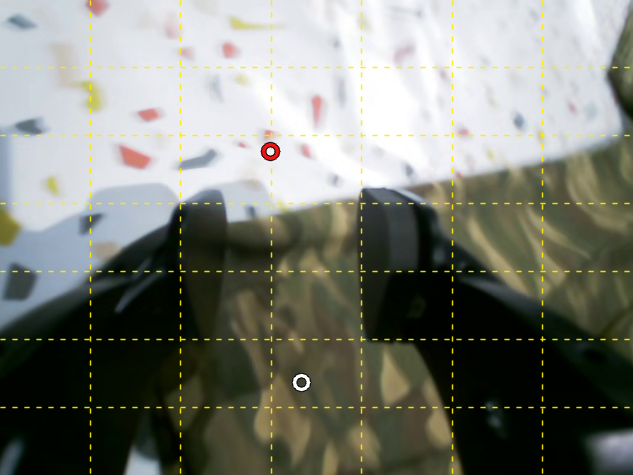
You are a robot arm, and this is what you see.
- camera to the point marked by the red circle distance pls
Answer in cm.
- 16.2 cm
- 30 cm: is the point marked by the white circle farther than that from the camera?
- No
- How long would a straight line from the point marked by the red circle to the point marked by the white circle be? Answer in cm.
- 10.3 cm
